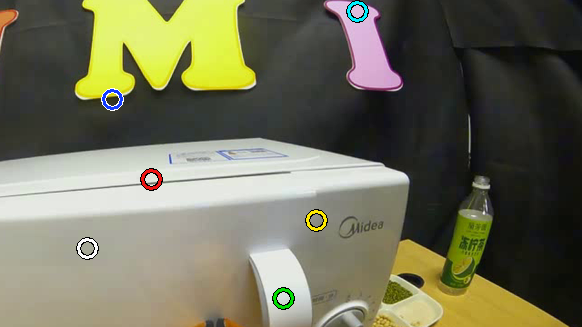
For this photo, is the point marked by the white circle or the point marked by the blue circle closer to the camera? The point marked by the white circle
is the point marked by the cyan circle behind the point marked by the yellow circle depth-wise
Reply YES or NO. YES
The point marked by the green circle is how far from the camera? Approx. 11.0 centimetres
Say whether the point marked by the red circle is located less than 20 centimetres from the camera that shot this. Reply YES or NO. YES
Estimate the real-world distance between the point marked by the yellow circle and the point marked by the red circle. Approx. 8.1 centimetres
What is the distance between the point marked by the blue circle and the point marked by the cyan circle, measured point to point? Approx. 61.0 centimetres
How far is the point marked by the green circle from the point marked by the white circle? Approx. 8.6 centimetres
